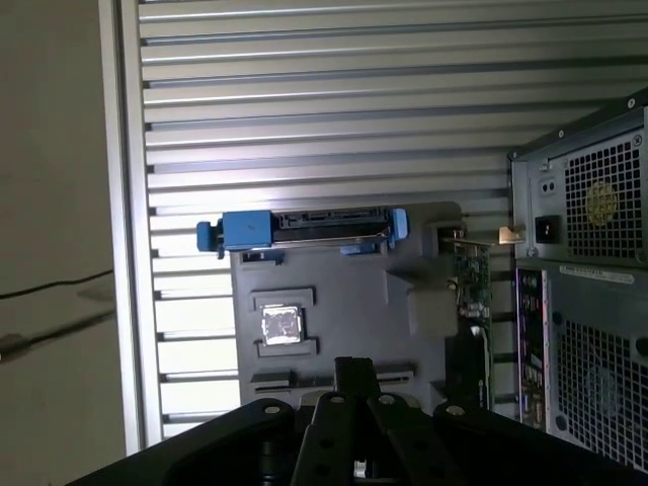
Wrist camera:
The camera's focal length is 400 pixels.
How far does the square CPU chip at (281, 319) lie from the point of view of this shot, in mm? 359
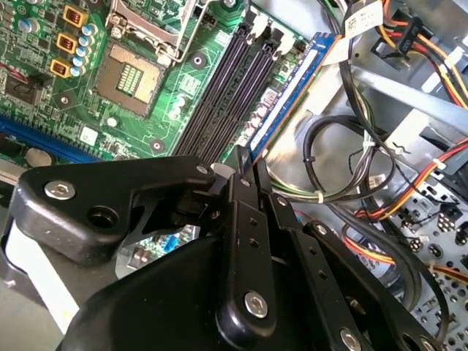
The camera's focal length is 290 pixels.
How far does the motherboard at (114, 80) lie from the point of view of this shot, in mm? 209
